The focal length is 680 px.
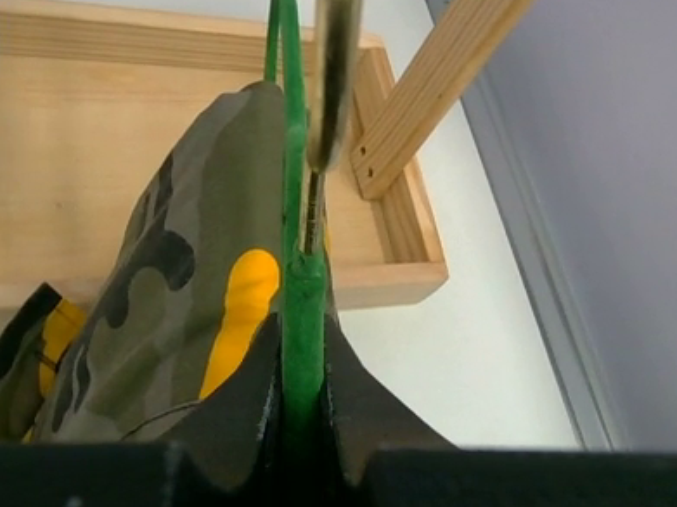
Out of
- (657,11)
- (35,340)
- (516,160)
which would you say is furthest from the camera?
(516,160)

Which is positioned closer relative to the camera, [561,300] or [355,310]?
[355,310]

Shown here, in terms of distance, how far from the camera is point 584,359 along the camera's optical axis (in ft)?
2.095

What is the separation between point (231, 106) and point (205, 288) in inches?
3.04

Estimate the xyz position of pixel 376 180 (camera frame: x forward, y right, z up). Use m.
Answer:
(0.567, 0.031, 0.060)

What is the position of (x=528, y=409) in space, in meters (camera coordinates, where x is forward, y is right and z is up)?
(0.569, 0.158, -0.129)

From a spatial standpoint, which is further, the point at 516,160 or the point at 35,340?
the point at 516,160

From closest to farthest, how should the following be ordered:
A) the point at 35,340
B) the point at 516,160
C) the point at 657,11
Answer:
1. the point at 35,340
2. the point at 657,11
3. the point at 516,160

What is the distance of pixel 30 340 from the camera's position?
1.248ft

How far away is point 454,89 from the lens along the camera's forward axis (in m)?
0.472

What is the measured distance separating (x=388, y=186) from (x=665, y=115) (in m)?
0.254

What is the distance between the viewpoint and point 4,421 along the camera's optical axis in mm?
367

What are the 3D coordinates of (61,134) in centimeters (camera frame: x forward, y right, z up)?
(50.2, -20.8, 9.0)

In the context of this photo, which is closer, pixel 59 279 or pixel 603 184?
pixel 59 279

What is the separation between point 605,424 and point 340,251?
0.288m

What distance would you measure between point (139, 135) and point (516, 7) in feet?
0.963

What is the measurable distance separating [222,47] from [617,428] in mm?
482

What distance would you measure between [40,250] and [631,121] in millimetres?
518

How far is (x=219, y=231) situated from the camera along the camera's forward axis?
22.3cm

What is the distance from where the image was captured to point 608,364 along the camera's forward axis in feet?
2.140

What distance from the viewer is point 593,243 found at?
0.679 meters

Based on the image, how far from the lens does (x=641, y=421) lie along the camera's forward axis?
63.7 cm

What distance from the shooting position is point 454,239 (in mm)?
616
